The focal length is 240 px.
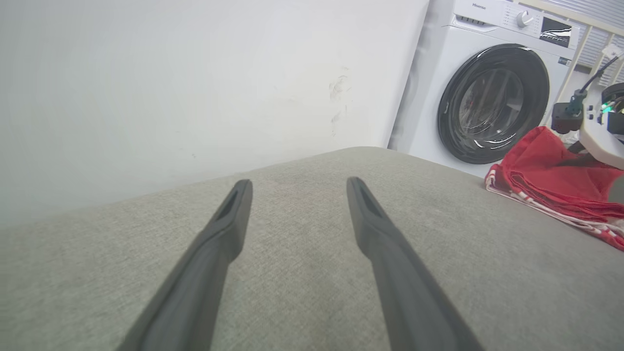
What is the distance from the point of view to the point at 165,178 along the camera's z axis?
0.40 m

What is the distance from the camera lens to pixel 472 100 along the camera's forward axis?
3.261ft

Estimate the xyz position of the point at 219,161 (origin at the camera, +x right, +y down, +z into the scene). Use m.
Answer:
(-0.185, -0.010, 0.478)

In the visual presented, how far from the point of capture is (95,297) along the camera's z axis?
0.12 m

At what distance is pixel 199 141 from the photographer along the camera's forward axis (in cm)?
43.1

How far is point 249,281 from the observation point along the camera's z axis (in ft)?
0.47

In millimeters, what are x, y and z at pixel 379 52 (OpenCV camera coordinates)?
(226, -381, 801)

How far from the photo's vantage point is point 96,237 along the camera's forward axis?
0.540ft

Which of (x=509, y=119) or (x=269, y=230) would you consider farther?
(x=509, y=119)

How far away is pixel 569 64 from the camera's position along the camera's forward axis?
0.92 meters

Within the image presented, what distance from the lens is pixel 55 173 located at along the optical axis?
29.3 centimetres

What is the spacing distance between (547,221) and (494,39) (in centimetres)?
89.9

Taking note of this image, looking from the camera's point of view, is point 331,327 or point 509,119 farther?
point 509,119

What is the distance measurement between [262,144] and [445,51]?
814 mm

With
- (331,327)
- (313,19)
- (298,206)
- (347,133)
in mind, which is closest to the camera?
(331,327)

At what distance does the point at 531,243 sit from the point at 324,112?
1.785 feet

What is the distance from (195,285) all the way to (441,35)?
111.7cm
